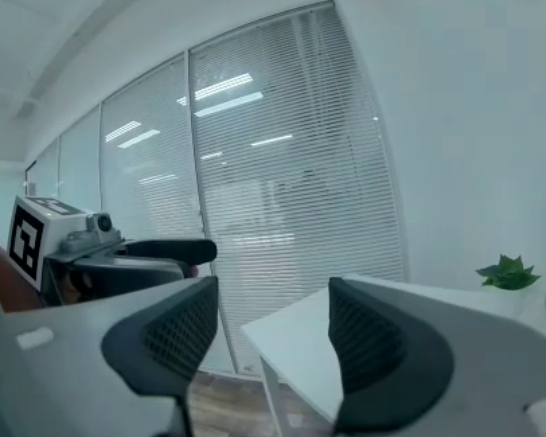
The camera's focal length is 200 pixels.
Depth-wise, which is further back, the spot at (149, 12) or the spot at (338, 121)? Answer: The spot at (149, 12).
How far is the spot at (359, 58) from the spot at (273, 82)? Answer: 21.3 inches.
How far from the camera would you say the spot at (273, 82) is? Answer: 41.6 inches.
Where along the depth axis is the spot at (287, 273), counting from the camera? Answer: 46.8 inches.
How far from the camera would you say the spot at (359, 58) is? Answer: 35.0 inches.
